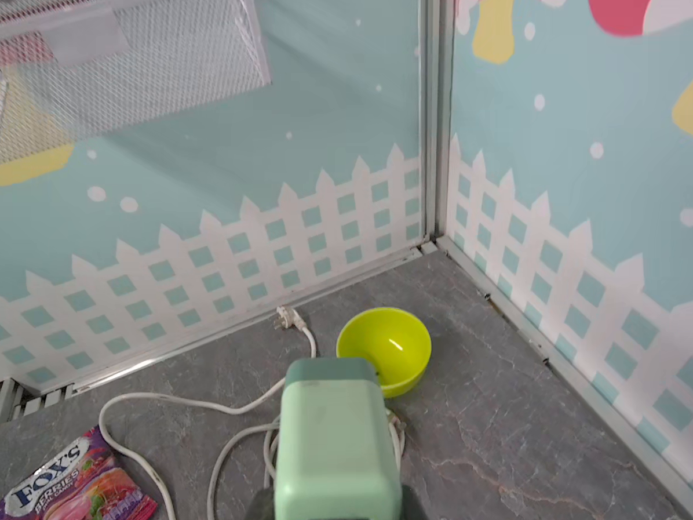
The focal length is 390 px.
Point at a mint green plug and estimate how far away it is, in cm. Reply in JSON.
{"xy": [336, 501], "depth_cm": 8.3}
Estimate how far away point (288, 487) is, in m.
0.083
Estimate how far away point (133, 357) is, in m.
0.645
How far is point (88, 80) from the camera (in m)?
0.294
